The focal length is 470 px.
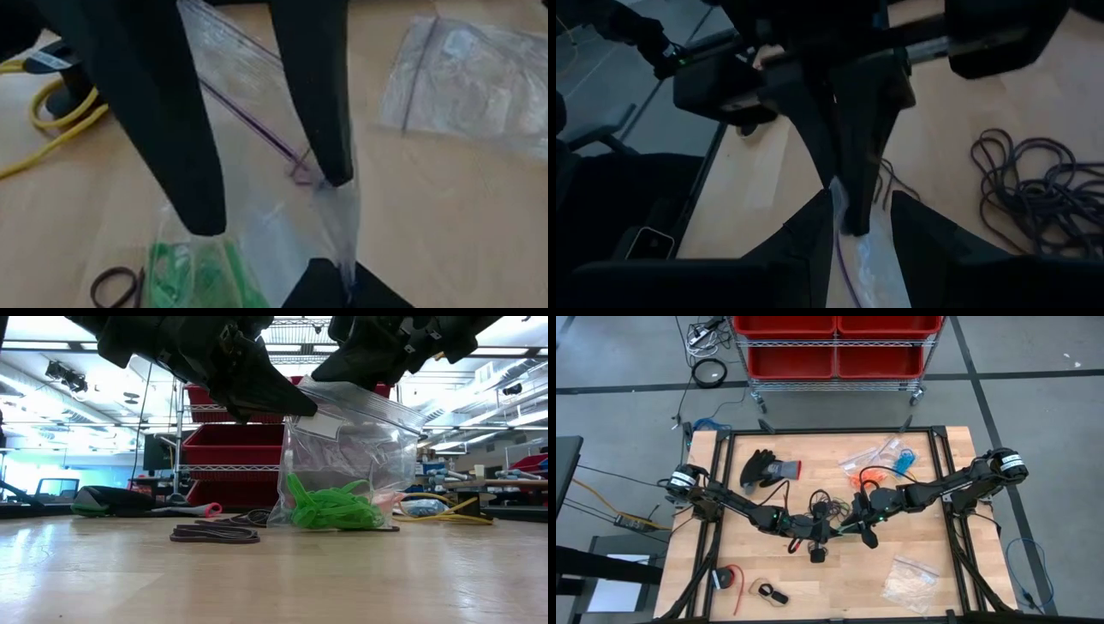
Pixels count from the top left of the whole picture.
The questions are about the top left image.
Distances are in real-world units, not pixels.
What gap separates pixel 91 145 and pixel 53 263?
3.93 inches

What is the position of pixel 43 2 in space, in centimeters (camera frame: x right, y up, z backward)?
(-4.3, 2.8, -9.4)

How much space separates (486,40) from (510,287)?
0.24 m

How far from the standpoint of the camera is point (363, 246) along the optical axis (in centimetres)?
25.0

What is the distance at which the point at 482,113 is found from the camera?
1.062 feet

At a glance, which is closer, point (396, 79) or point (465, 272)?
point (465, 272)

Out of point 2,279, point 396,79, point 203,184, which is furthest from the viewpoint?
point 396,79

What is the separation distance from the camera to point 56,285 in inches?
9.78

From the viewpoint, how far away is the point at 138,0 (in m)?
0.09

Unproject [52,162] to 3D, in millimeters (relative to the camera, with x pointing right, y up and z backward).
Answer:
(-148, -7, -324)

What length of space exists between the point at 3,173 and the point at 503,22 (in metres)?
0.41

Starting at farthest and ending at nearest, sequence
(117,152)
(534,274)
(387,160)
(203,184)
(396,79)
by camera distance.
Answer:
(396,79)
(117,152)
(387,160)
(534,274)
(203,184)

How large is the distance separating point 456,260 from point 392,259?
3.3 cm

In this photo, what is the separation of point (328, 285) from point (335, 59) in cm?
4.2

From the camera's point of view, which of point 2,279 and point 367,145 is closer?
point 2,279

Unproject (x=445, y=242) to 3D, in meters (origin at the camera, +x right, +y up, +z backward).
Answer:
(0.092, -0.048, -0.247)

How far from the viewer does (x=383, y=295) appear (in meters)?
0.08

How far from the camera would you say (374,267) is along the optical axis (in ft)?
0.78

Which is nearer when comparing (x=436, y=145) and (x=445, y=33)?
(x=436, y=145)

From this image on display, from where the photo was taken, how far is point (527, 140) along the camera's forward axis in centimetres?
30.0

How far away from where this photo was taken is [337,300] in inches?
3.18

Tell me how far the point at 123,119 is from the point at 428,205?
216 mm

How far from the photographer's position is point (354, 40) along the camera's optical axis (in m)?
0.41
